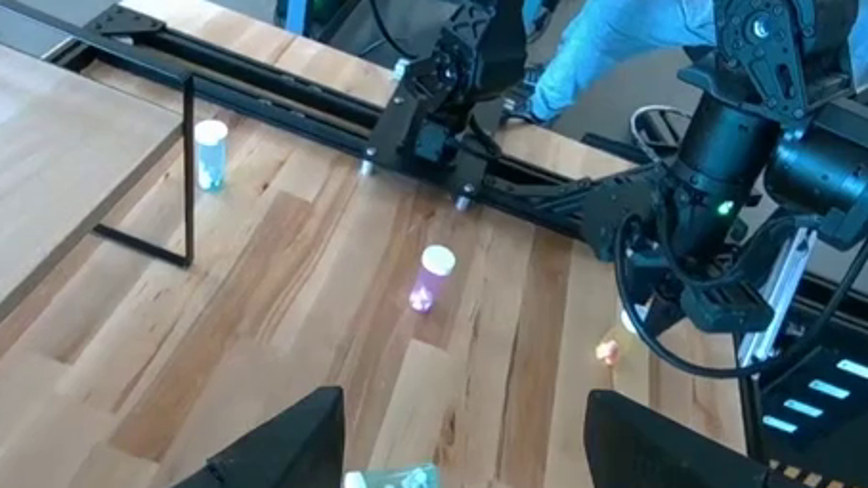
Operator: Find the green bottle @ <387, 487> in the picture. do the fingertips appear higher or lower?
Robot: The fingertips are higher in the picture.
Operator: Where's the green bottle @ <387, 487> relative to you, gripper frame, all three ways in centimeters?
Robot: Seen from the gripper's frame, the fingertips reach the green bottle @ <387, 487> by moving 3 centimetres left, 21 centimetres down and 27 centimetres forward.
